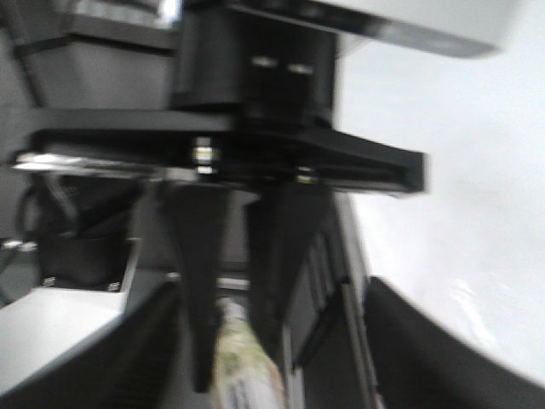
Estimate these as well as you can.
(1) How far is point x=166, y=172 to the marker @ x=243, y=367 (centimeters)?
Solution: 6.5 cm.
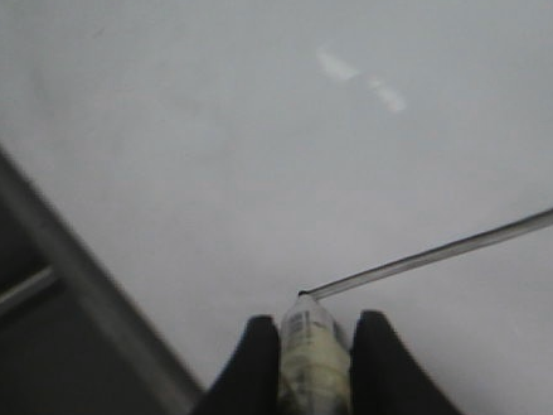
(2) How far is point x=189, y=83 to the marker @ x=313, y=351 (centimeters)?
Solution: 13.0 cm.
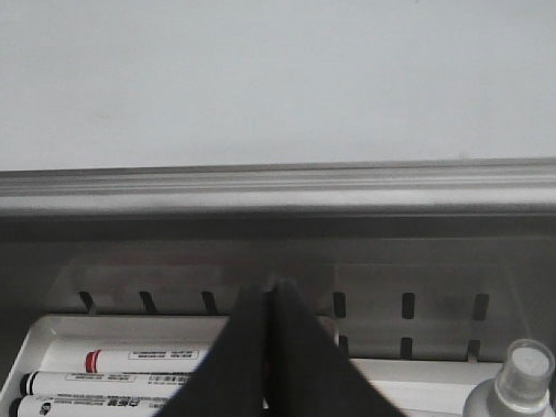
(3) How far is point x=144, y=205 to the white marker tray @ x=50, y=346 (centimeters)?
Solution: 17.9 cm.
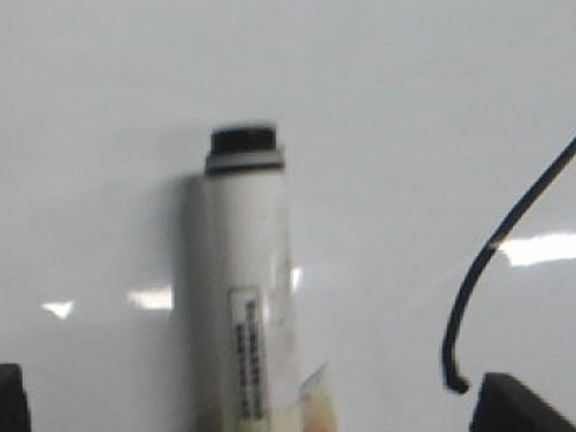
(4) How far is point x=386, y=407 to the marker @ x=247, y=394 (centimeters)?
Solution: 4.4 cm.
